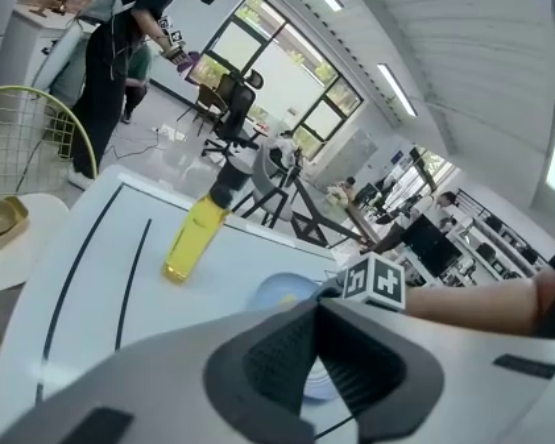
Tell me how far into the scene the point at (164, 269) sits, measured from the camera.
0.29 metres.
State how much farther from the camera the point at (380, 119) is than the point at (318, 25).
1.07 metres.
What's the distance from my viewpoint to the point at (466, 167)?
2.76 metres.
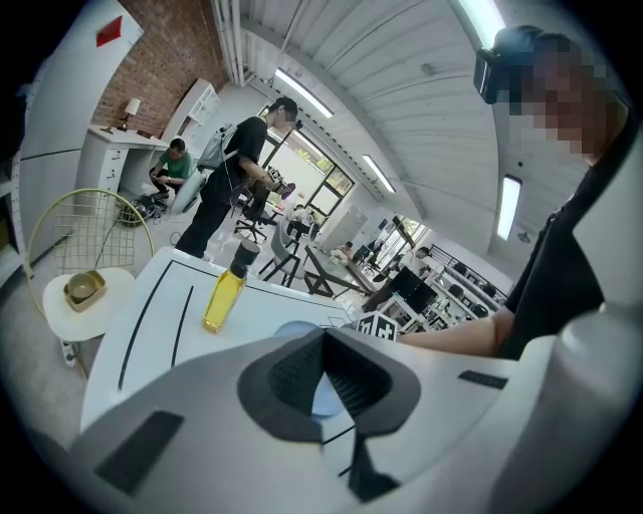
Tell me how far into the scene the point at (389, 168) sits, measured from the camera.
3.00 metres.
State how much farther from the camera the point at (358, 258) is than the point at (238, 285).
4.57 metres.
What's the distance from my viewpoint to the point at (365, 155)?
2.69 metres.
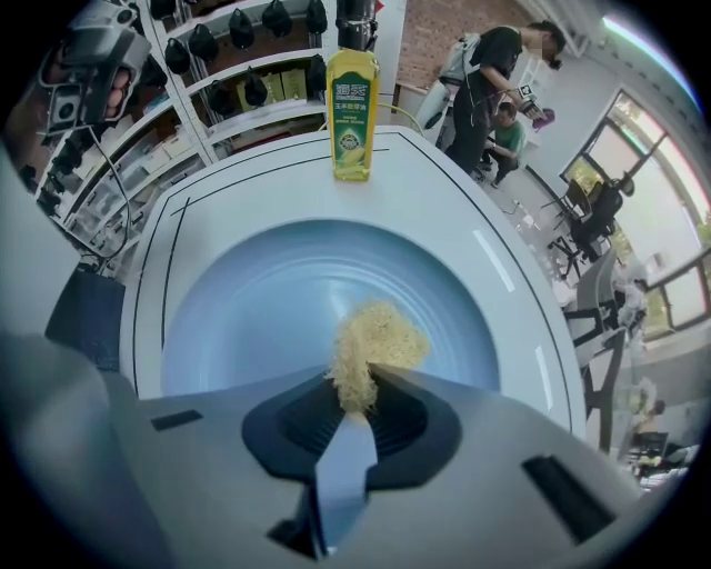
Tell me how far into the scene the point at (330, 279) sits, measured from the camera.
0.14 metres.
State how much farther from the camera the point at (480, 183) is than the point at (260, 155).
1.27 metres.
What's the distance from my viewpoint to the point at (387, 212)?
0.18 metres.
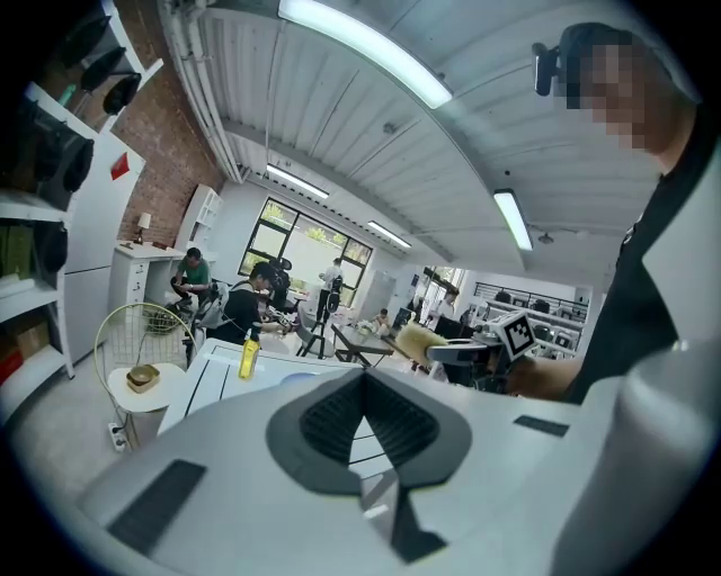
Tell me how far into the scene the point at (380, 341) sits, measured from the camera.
2.11 metres.
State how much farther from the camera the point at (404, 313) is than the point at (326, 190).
1.68 metres.
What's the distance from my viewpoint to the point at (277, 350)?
2.19 metres.
